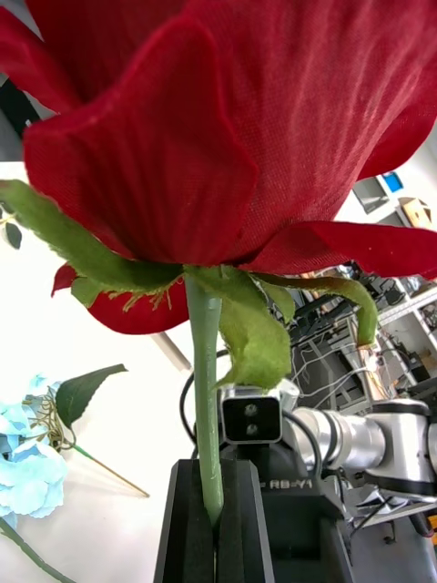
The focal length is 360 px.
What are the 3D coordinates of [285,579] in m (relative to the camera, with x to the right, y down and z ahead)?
(0.044, 0.186, 0.227)

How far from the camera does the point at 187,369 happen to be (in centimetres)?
75.8

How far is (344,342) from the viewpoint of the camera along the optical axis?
175.22 inches

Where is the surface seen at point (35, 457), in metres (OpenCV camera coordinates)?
(-0.162, 0.149, 0.318)

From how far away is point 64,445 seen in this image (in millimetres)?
439

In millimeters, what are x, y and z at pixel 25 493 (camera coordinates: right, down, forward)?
(-169, 178, 311)

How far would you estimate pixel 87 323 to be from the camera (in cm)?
58.8

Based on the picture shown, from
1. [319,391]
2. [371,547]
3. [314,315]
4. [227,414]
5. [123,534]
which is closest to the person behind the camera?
[227,414]

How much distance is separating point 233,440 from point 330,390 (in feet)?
12.076

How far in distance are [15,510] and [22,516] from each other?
76 millimetres

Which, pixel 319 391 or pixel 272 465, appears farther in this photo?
pixel 319 391

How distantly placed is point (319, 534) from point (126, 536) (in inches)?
12.59

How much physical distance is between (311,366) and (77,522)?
3.661 meters

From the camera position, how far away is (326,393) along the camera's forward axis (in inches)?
140.62

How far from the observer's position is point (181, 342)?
2.420ft

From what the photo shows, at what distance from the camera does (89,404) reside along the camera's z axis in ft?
1.665

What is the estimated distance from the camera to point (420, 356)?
12.744 feet

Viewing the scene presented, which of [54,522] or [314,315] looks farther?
[314,315]

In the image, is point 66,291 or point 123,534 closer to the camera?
point 123,534

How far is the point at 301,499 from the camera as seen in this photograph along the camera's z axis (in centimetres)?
22.8

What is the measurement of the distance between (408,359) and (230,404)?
427.0 centimetres

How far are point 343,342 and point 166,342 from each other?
4.041 m

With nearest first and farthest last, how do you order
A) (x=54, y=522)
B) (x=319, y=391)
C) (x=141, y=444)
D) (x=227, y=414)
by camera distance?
(x=227, y=414) → (x=54, y=522) → (x=141, y=444) → (x=319, y=391)
